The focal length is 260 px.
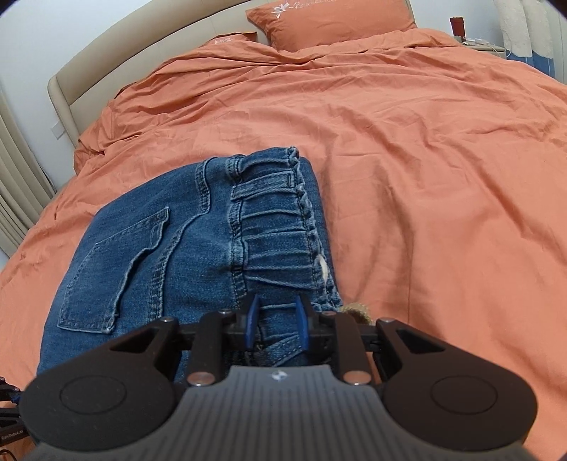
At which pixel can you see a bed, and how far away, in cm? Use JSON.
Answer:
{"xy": [408, 148], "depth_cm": 22.6}

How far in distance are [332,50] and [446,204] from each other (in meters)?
0.773

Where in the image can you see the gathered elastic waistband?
(280,227)

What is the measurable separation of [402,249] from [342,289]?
4.8cm

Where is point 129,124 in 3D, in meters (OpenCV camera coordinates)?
(-0.537, -0.404, 0.761)

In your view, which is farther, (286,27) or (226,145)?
(286,27)

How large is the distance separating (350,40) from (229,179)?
868mm

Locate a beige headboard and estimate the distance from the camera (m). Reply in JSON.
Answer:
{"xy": [117, 60], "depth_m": 0.902}

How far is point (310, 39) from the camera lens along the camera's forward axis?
76.9 centimetres

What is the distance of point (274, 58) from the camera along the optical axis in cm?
71.7

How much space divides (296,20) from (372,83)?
682mm

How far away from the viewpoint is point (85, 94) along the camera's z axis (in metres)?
0.968

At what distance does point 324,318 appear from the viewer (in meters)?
0.096

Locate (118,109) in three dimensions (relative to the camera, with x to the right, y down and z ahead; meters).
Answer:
(-0.635, -0.502, 0.794)

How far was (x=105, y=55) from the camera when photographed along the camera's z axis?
86.4cm

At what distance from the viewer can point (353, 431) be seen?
3.9cm

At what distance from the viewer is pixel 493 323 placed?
0.102 metres

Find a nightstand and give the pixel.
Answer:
(485,44)

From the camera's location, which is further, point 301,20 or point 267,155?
point 301,20

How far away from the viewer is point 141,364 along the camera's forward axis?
57 mm

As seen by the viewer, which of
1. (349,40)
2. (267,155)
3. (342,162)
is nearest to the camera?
(267,155)
